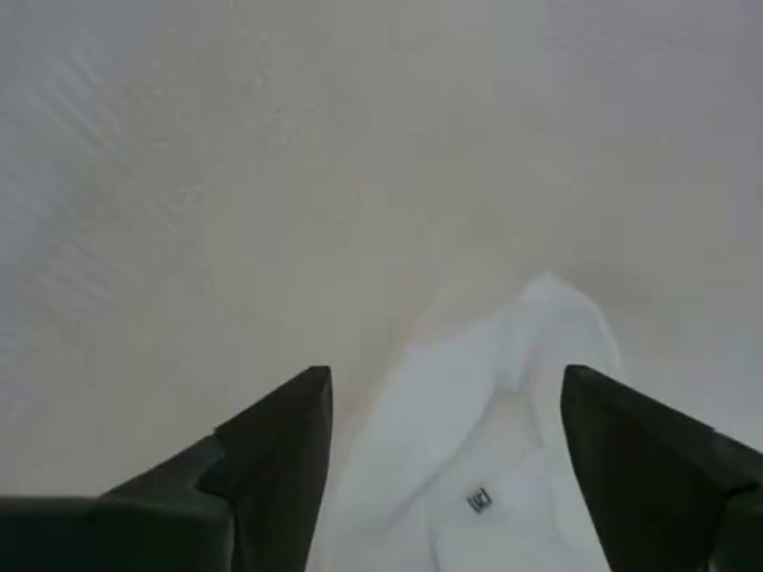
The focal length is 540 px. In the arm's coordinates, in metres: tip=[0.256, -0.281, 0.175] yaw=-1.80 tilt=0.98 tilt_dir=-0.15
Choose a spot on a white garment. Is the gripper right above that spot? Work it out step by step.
White garment: pixel (486, 462)
Where the gripper would land: (462, 533)
Gap right in the picture ≈ 0.012 m
Gap up in the picture ≈ 0.025 m
Picture right, in the arm's axes = (cos(yaw), sin(yaw)) = (cos(-1.80), sin(-1.80)) = (-0.227, -0.974)
Picture up, in the arm's axes = (-sin(yaw), cos(yaw)) = (0.974, -0.227)
Move = gap right · picture right + gap up · picture up = 0.012 · (-0.227, -0.974) + 0.025 · (0.974, -0.227) = (0.022, -0.017) m
Target = tip + move = (0.256, -0.281) + (0.022, -0.017) = (0.278, -0.298) m
Length of the move = √(0.022² + (-0.017)²) = 0.028 m
Lined up (within 0.02 m)? 0.028 ≥ 0.02, so no
